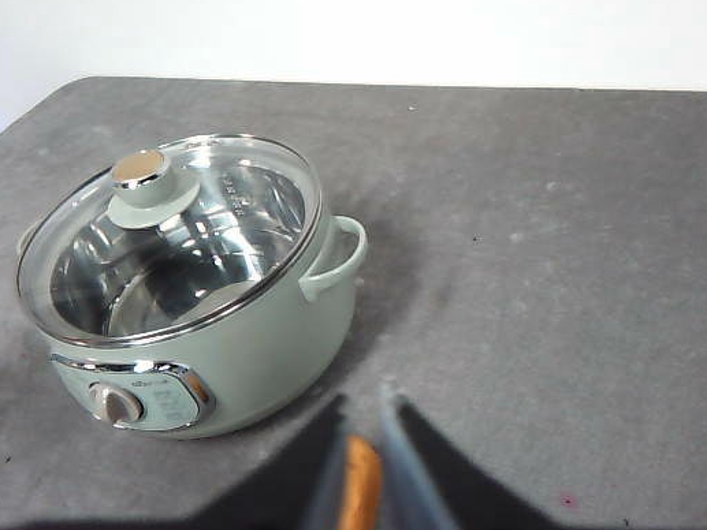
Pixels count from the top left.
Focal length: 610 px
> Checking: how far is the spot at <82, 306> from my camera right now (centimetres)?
50.2
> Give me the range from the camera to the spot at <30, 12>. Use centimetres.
103.4
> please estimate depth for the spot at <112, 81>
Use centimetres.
105.3
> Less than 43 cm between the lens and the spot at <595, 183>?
Nope.
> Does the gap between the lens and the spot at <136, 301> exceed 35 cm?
Yep.
